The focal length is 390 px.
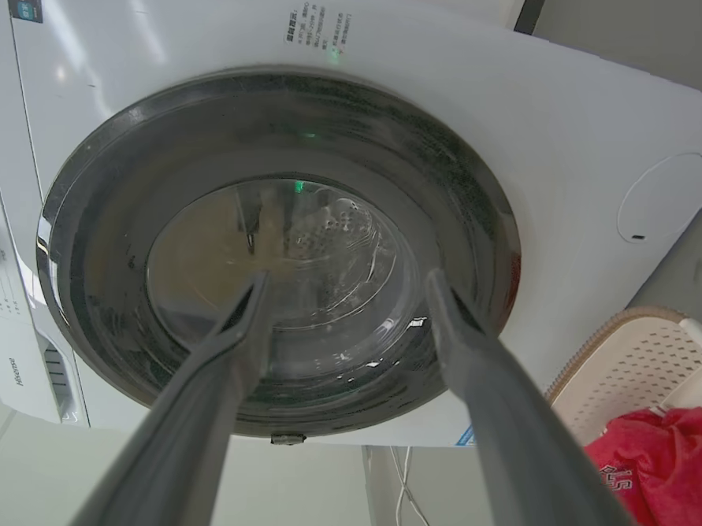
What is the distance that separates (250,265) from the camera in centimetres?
46.9

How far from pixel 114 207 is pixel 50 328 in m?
0.254

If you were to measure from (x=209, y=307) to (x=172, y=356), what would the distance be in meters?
0.073

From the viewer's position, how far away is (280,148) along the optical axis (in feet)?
1.025

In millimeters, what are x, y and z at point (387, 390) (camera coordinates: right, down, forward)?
(47, 166, 508)

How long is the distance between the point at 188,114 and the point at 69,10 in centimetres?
14.0

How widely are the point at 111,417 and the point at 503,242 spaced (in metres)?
0.567

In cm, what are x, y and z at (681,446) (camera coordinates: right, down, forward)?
(35.0, 19.4, 40.2)

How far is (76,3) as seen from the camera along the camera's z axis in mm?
297

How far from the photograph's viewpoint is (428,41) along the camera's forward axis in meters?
0.309

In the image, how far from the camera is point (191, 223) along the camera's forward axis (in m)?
0.400

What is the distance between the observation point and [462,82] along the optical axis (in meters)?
0.328

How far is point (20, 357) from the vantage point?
496 mm

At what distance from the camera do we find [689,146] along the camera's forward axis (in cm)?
39.2

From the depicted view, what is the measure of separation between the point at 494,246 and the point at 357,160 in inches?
6.37

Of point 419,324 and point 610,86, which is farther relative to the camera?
point 419,324

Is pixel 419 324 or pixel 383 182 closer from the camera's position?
pixel 383 182

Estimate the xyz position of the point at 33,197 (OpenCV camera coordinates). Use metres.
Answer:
(-0.327, -0.068, 0.386)

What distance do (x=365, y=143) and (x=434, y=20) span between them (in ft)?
0.363

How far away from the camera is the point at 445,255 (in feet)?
1.258
